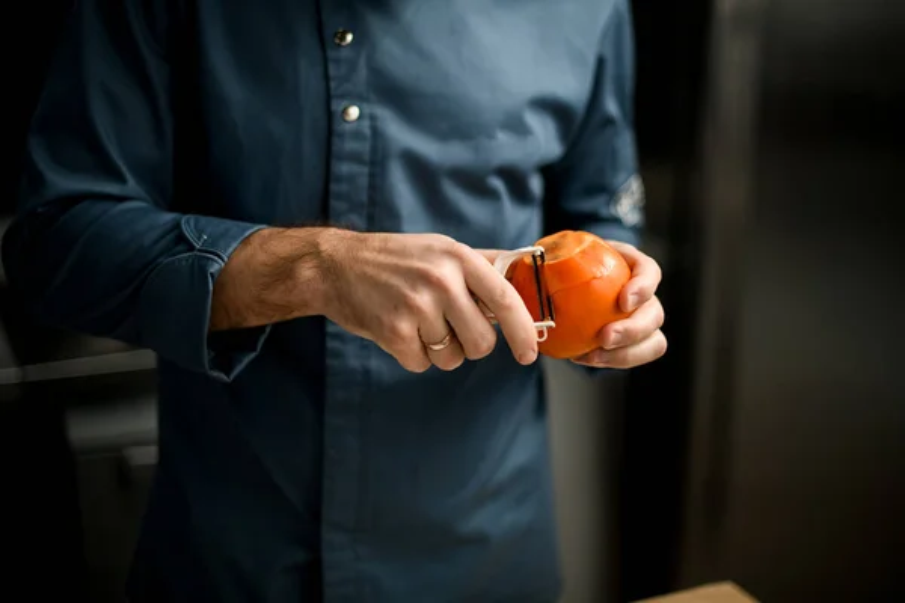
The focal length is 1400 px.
i wonder if the orange fruit is wider than 0.2 m
no
I need the width of the vegetable peeler. [m]
0.058
Depth estimate for the vegetable peeler, please. [m]
0.894
Determine the distance from the vegetable peeler @ (537, 279) to the orange fruit @ (573, 290). [m]
0.024
